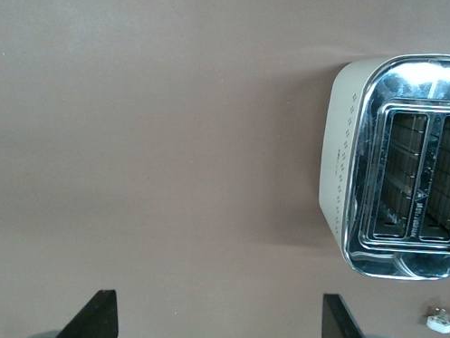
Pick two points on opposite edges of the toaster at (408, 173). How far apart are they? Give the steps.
Physical span ~ 24.4 cm
Opposite edges: (393, 278), (426, 54)
Apparent span = sqrt((426 - 393)**2 + (278 - 54)**2) = 226 px
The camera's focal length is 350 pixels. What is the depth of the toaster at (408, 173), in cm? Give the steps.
Depth = focal length * physical span / apparent span = 350 * 24.4 / 226 = 37.8 cm
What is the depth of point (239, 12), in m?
0.494
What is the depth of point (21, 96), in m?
0.532
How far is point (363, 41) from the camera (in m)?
0.501
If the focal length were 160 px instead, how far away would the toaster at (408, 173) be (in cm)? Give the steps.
Depth = focal length * physical span / apparent span = 160 * 24.4 / 226 = 17.3 cm
